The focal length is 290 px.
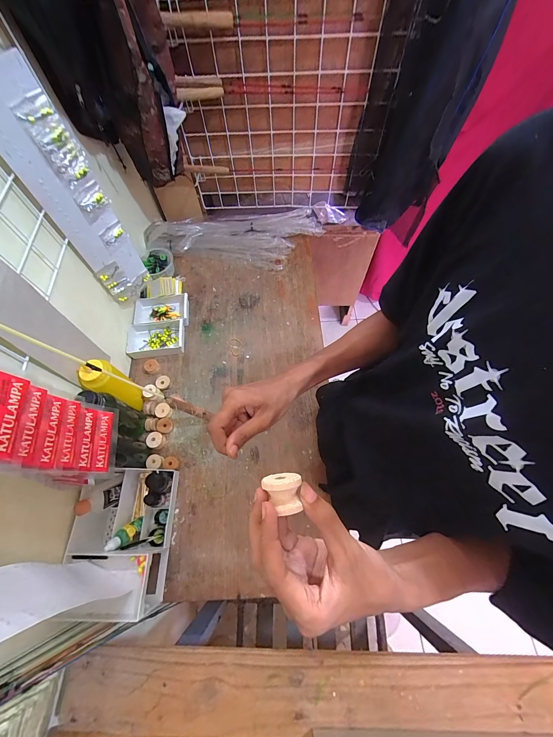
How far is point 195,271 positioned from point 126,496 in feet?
2.005

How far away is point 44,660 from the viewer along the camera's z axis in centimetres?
38.8

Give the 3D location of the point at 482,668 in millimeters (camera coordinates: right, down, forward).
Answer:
(299, 436, 423)

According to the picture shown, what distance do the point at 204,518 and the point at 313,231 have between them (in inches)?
33.10

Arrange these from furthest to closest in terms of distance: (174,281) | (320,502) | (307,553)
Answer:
(174,281) > (307,553) > (320,502)

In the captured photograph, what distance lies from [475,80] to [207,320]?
807mm

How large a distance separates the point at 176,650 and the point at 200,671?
0.047 metres

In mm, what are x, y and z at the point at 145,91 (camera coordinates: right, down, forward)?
(-254, -539, 565)

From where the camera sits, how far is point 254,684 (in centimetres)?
42.8

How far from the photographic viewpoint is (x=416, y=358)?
1.017 feet

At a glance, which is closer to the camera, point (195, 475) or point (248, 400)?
point (248, 400)

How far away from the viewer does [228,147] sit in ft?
2.696

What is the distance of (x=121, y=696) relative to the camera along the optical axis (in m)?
0.426

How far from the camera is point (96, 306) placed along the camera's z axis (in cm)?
66.6

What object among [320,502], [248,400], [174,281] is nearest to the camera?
[320,502]

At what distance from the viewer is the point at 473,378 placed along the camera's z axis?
9.47 inches

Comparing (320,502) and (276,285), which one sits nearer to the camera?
(320,502)

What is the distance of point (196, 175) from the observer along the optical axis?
2.812 ft

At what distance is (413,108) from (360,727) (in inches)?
44.54

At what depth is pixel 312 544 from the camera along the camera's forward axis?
0.263 meters

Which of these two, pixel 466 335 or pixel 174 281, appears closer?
pixel 466 335

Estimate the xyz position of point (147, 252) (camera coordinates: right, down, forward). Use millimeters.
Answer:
(-375, -338, 845)

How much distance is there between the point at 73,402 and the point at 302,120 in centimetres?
86.4
